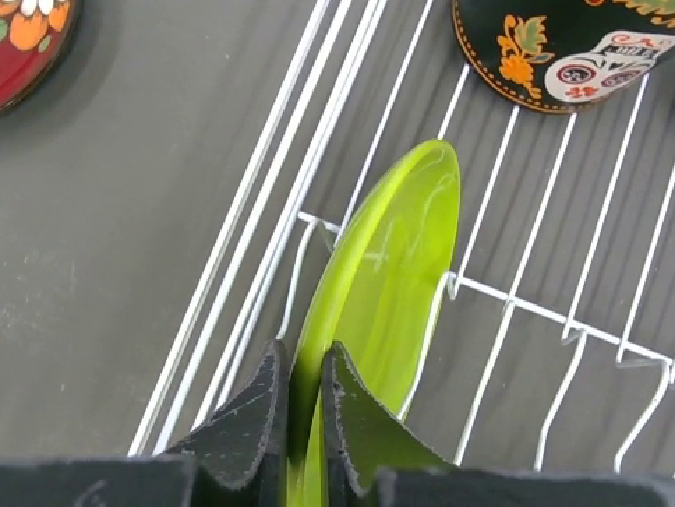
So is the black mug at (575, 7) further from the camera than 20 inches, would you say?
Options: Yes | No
No
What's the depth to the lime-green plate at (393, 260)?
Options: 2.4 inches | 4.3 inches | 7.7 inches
7.7 inches
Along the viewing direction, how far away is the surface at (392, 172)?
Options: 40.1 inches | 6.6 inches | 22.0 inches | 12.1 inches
6.6 inches
